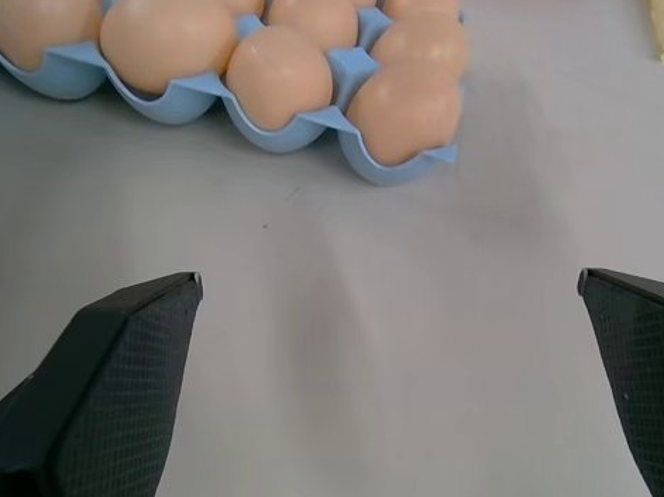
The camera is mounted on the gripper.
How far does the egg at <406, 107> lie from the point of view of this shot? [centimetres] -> 17.9
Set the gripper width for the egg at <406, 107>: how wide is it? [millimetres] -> 37
